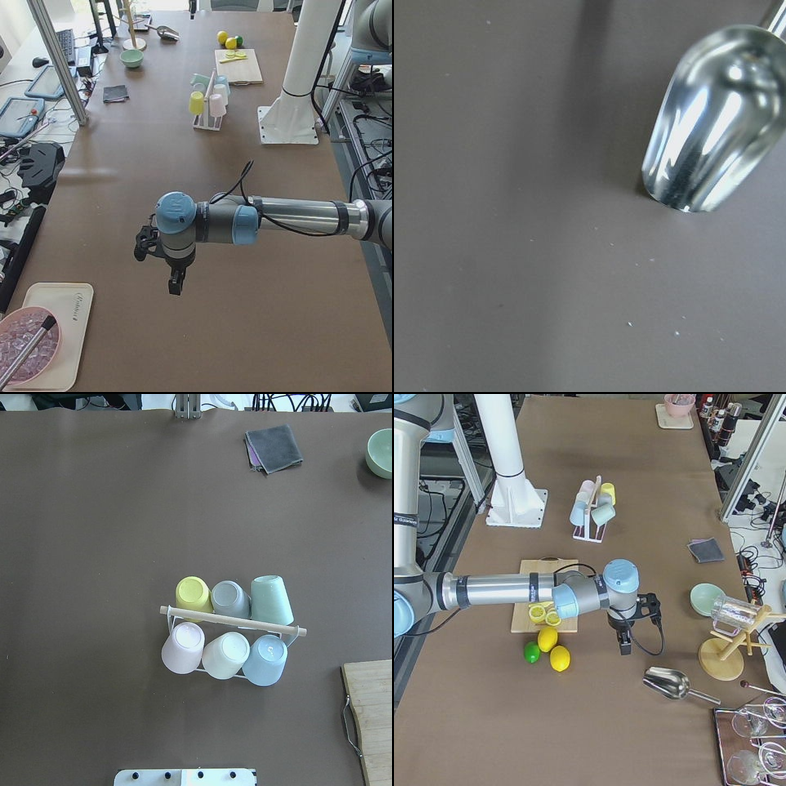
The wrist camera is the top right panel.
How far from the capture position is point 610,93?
12.86 inches

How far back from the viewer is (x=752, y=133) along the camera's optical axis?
30.3 cm

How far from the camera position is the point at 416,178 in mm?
317

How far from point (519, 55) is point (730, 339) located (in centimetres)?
30.1

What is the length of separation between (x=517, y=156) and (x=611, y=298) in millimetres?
143

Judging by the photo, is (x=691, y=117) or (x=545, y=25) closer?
(x=691, y=117)

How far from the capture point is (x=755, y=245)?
1.057 ft

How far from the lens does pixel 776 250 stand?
1.057 feet

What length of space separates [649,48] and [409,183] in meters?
0.236

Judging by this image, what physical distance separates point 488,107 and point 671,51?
0.546ft

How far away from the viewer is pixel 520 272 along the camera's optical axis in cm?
31.5

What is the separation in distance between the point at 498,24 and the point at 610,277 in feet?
0.780

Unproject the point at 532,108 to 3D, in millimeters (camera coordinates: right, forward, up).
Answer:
(-49, 324, 75)

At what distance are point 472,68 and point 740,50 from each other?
0.728ft

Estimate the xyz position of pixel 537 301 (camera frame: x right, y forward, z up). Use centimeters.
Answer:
(-4.4, 31.4, -8.8)

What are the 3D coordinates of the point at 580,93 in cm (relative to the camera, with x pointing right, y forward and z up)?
(-0.9, 32.6, 8.9)

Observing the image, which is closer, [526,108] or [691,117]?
[691,117]

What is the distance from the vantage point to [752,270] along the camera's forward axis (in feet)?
1.052

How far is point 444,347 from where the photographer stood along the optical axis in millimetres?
309

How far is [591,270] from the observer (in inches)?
12.47
